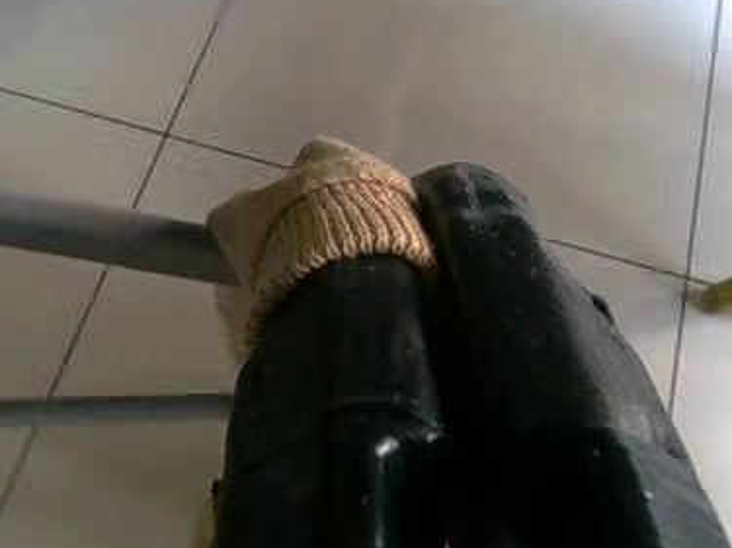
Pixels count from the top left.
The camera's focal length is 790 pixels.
Query: Give the 3D distance separating the surface at (311,82) and the surface at (157,250).
Result: Approximately 75.7cm.
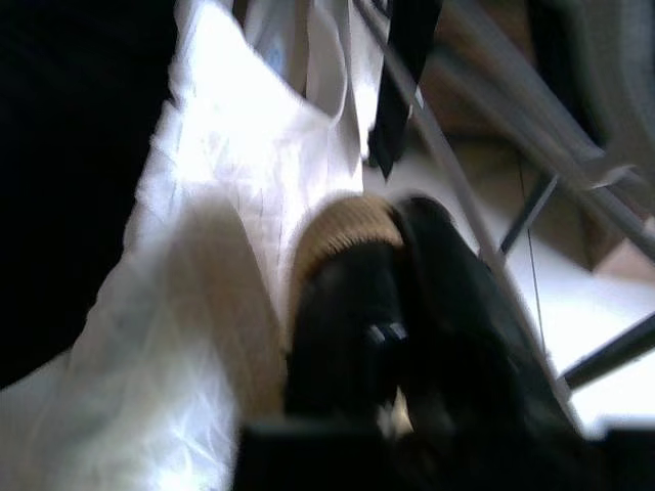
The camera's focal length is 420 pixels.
Query: Give the 3D distance separating the surface at (456,239) and the tan garment at pixel (344,224).
Result: Approximately 2.0cm.
